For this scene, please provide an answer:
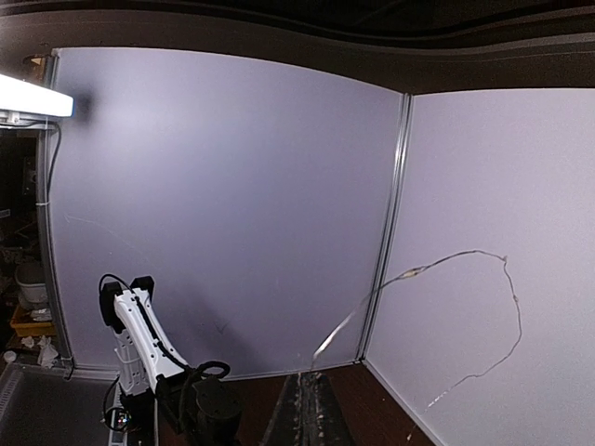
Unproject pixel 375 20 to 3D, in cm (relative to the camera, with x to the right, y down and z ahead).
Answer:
(71.1, -194.7, 259.3)

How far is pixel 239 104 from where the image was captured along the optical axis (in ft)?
2.475

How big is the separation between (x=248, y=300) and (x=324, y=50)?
9.914ft

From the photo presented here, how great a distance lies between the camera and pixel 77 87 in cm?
59.0

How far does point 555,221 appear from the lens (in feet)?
1.624

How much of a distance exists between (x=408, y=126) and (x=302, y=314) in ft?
2.263

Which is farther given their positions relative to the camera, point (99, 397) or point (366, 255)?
point (366, 255)

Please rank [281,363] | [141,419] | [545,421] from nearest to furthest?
1. [545,421]
2. [141,419]
3. [281,363]

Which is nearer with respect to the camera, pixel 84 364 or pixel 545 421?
pixel 545 421

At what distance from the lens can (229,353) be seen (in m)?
0.920

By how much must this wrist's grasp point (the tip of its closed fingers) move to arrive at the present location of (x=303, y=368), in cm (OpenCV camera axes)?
(0.3, 46.2, 93.2)

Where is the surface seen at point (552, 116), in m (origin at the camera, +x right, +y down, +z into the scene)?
(0.523, -0.218, 0.489)

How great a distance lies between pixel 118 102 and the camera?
642 mm

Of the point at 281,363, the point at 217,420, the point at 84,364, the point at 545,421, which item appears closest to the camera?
the point at 217,420

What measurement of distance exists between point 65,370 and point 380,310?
106.8cm

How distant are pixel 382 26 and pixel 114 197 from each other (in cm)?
299.5

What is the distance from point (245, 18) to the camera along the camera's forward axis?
2545mm

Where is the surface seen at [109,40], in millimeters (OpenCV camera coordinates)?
(-2055, -1923, 2542)

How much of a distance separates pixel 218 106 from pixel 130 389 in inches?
27.72

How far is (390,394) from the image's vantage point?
35.03 inches

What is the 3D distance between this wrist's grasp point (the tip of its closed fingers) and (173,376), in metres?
0.394

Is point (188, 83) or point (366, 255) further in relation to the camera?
point (366, 255)

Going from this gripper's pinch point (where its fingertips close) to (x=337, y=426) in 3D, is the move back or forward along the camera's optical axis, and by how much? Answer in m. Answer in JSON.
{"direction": "back", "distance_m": 0.029}

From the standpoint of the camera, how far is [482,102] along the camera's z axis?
66.7cm

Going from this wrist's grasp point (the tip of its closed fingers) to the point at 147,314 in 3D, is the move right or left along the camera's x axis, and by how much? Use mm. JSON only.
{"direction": "left", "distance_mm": 254}

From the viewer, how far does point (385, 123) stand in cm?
91.7

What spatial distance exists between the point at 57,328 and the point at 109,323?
1.371 ft
